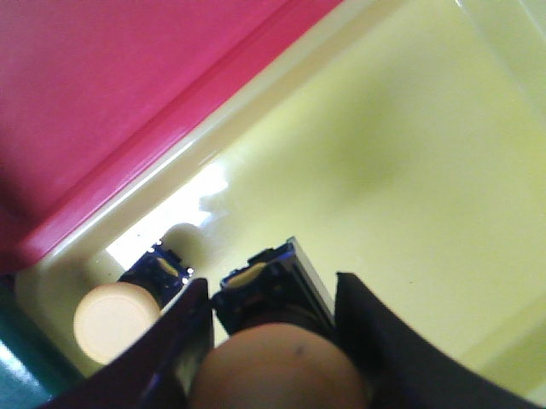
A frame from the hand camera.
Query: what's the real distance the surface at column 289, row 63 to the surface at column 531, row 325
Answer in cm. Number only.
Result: 22.4
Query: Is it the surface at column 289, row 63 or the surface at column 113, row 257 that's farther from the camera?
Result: surface at column 113, row 257
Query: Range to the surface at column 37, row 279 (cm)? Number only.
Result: 23.4
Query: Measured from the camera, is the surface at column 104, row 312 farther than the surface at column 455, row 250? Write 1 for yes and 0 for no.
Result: 0
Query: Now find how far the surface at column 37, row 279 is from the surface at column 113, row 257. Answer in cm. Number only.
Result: 4.3
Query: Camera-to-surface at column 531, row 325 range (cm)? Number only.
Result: 27.0
